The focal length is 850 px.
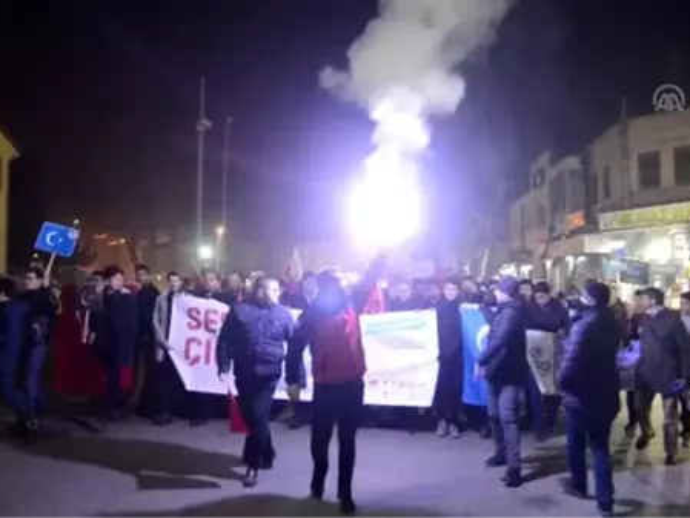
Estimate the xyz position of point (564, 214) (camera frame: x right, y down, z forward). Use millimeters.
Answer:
(10089, -2046, 39178)

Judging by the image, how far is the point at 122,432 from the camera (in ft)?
34.7

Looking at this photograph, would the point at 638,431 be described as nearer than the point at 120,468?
No

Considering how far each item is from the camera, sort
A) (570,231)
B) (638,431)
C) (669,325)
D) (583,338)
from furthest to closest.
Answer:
(570,231), (638,431), (669,325), (583,338)

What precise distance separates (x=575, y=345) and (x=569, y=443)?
3.17 ft

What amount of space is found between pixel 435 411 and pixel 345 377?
419 cm

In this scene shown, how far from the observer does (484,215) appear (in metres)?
43.6

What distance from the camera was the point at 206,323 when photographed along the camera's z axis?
11524 millimetres

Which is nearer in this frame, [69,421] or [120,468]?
[120,468]

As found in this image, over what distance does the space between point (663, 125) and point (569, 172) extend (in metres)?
9.24

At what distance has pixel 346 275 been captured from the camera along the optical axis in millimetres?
15290

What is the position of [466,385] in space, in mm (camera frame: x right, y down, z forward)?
(1595, 1656, 11201)

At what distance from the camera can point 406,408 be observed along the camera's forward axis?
37.9 ft

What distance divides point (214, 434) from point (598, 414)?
5.08 m

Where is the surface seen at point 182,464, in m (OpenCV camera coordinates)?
(-1.71, 2.16, 8.92)

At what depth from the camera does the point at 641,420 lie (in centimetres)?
1040

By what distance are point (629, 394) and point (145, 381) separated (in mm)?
6731

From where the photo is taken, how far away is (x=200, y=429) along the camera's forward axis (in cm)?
1096

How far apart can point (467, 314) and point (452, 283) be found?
0.46m

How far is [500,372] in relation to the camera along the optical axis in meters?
8.63

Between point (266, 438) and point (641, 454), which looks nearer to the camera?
point (266, 438)

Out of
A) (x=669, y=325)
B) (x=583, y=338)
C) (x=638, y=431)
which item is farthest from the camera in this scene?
(x=638, y=431)

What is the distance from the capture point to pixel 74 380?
1248cm
